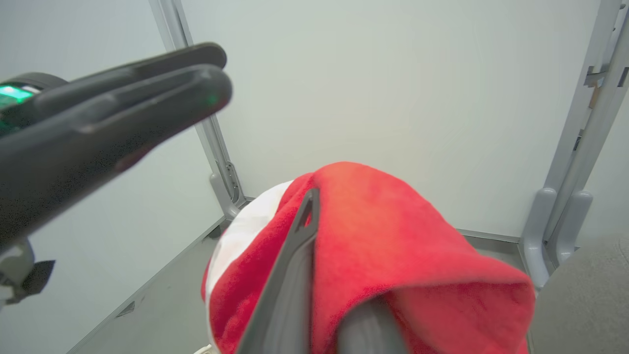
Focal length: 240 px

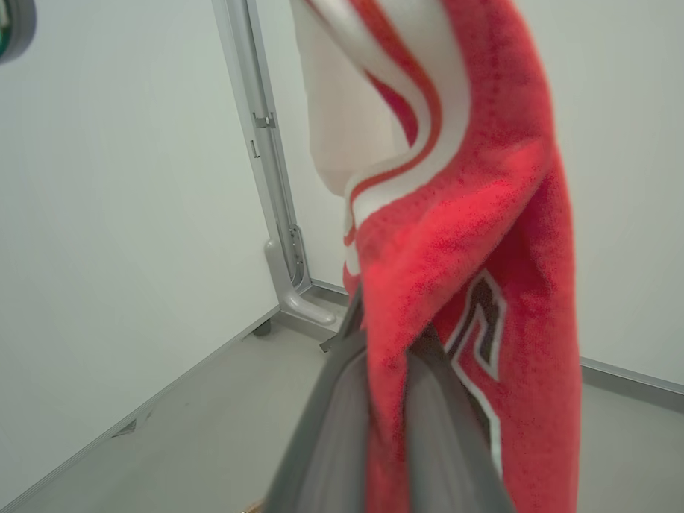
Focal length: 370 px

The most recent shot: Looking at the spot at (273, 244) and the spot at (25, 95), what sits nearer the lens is the spot at (25, 95).
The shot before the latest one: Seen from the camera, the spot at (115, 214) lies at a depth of 0.541 m.
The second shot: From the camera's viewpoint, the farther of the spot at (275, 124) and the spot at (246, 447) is the spot at (275, 124).
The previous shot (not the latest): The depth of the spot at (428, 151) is 0.588 m.
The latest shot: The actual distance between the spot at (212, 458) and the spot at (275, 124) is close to 0.638 m.
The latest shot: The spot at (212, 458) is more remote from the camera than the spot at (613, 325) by 0.086 m.
